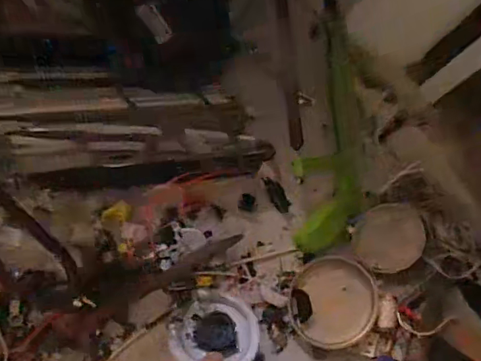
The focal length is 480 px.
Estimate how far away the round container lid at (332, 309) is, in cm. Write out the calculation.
Endpoints: (334, 255), (334, 351)
True span ≈ 11.8 cm
Span in pixels = 351 - 255 = 96 px
Depth = focal length · true span / span in pixels = 480 · 11.8 / 96 = 59.0 cm
